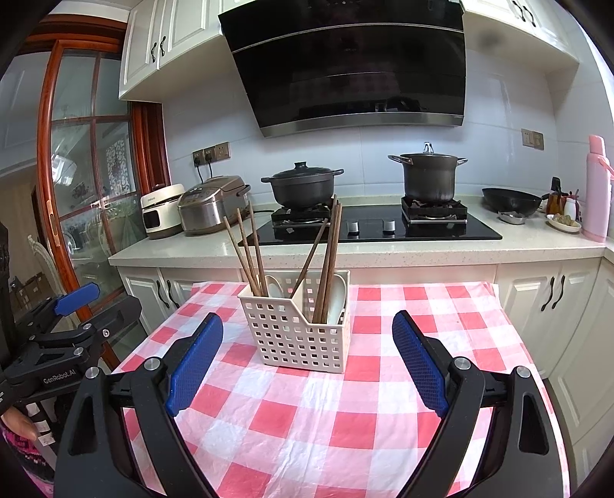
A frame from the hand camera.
Q1. Tell me which of the surface at (162,301) and the surface at (226,289) sits nearer to the lens.
A1. the surface at (226,289)

Q2. What's farther from the viewpoint: the surface at (188,210) or the surface at (195,319)?
A2. the surface at (188,210)

Q3. For the surface at (167,79) and the surface at (451,340), how much farther from the camera is the first?
A3. 0.456 m

Q4. Report the point-to-point distance between the surface at (416,202) and the surface at (451,340).
A4. 0.484 m

